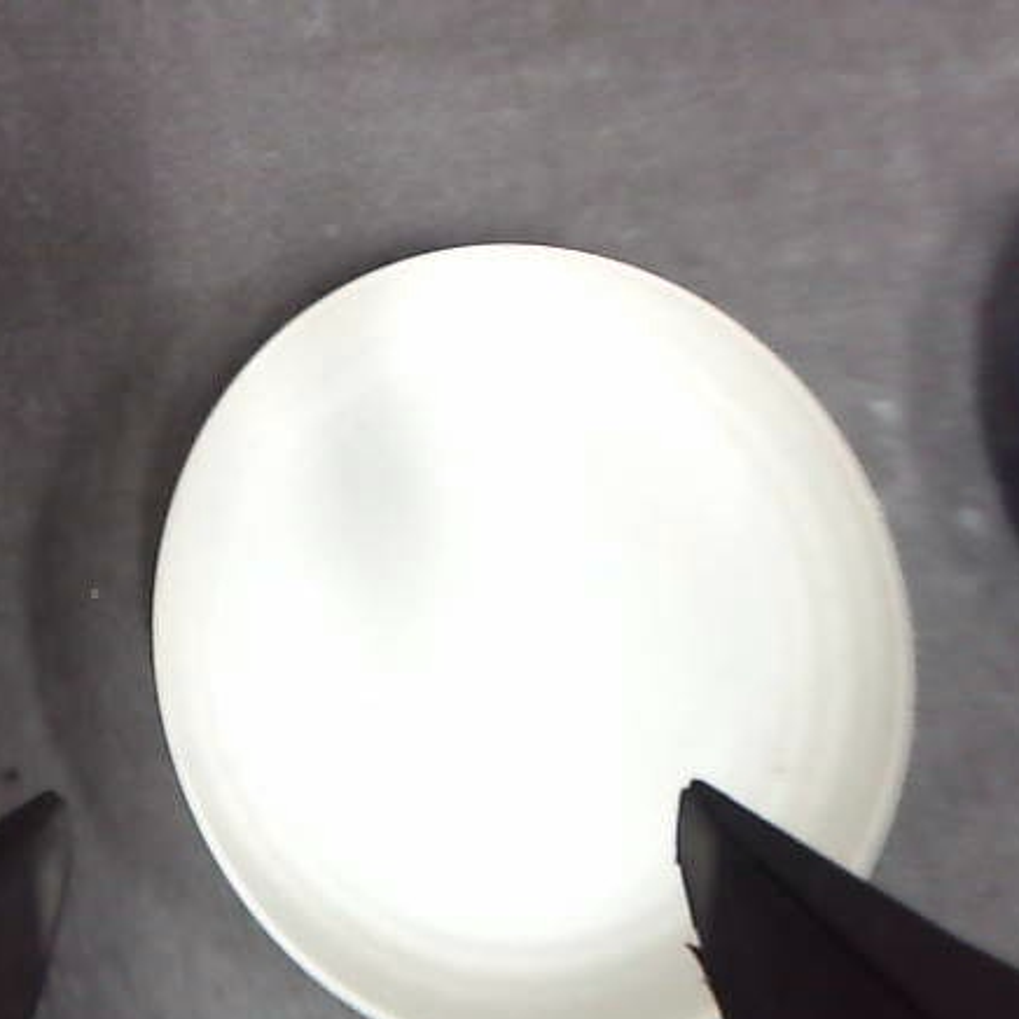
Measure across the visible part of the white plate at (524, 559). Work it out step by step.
Physical size ≈ 20.4 cm
Opposite edges: (260, 918), (793, 377)
Size in the image = √((793 - 260)² + (918 - 377)²) = 759 px
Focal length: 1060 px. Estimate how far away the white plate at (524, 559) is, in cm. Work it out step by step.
Distance = focal length · physical size / size in the image = 1060 · 20.4 / 759 = 28.5 cm
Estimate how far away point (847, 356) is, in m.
0.33
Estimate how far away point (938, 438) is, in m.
0.34
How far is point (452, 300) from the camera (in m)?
0.29
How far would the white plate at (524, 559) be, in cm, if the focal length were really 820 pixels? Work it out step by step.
Distance = focal length · physical size / size in the image = 820 · 20.4 / 759 = 22.0 cm
